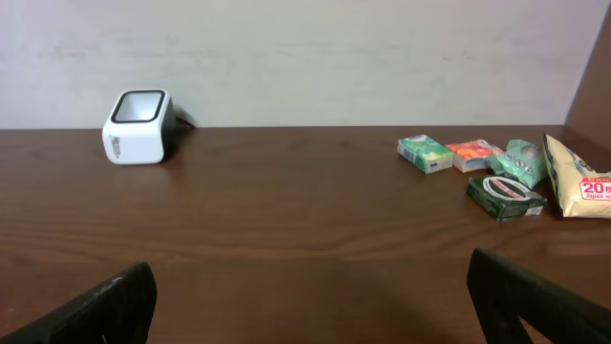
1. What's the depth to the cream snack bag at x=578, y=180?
0.370 m
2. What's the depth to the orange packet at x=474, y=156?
0.462 m
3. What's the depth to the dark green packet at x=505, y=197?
0.378 m
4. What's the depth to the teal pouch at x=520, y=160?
0.434 m
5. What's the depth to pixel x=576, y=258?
0.321 m
